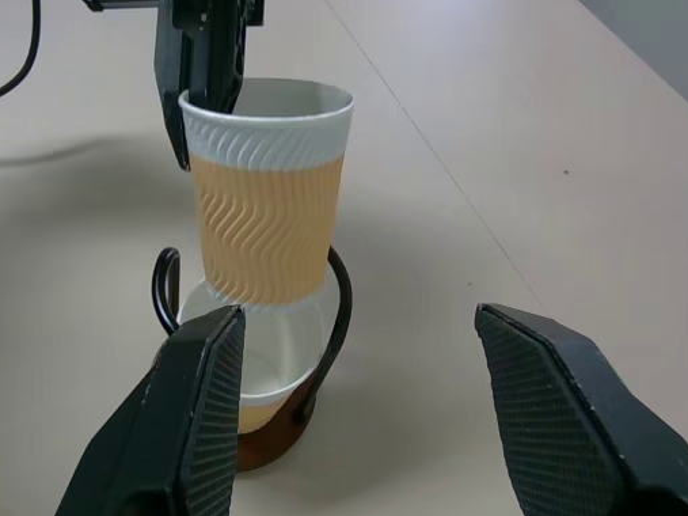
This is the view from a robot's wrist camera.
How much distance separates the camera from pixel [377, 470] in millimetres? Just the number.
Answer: 328
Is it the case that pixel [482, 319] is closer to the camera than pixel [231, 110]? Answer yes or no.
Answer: Yes
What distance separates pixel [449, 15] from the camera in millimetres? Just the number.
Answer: 683
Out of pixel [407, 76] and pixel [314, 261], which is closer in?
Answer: pixel [314, 261]
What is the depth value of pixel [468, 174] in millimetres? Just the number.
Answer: 514
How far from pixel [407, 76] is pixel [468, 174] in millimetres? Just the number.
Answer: 143
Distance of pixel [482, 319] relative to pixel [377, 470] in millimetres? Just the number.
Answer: 250
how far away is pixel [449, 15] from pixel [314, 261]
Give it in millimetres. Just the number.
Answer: 565
